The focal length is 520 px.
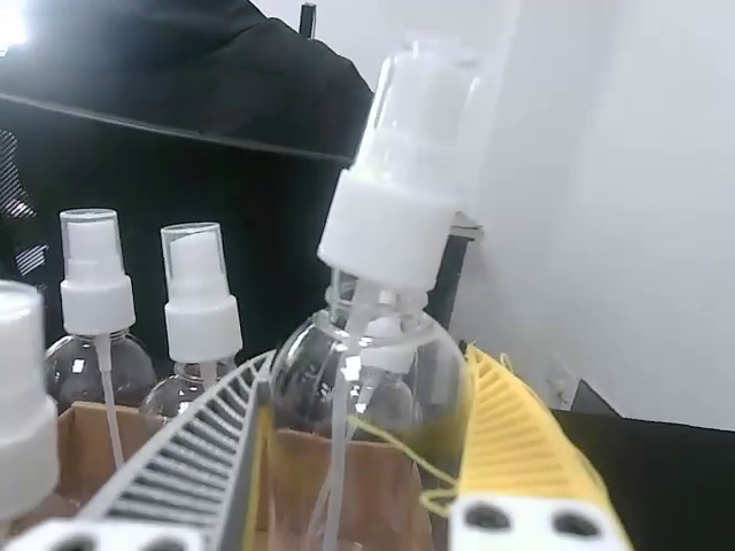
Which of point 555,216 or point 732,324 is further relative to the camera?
point 555,216

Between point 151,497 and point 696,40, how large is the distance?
1.15 meters

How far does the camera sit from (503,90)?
5.185 feet

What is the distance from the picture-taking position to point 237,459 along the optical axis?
9.1 centimetres

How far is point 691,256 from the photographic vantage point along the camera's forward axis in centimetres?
96.3

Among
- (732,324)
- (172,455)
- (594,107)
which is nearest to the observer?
(172,455)

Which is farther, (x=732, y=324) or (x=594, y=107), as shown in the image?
(x=594, y=107)

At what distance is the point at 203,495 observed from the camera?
82 millimetres

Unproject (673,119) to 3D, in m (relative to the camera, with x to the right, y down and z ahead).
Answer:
(0.587, -0.303, 0.999)

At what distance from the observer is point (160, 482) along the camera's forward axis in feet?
0.27

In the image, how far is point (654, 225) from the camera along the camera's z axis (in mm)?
1064

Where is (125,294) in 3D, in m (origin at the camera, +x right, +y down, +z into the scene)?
(-0.102, 0.007, 0.219)

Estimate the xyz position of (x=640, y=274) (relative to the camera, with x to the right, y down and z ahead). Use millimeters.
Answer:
(580, -6, 1108)

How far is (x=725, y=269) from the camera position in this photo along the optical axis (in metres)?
0.88

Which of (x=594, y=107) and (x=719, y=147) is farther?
(x=594, y=107)

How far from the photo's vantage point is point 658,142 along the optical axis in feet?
3.42

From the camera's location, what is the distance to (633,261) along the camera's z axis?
1.13m

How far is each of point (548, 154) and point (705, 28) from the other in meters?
0.53

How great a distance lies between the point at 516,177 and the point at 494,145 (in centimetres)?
15.1

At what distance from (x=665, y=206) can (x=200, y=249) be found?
107.1cm

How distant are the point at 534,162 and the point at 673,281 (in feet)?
1.91

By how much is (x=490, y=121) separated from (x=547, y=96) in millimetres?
251

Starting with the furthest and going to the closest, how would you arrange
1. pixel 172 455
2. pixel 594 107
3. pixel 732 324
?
pixel 594 107
pixel 732 324
pixel 172 455
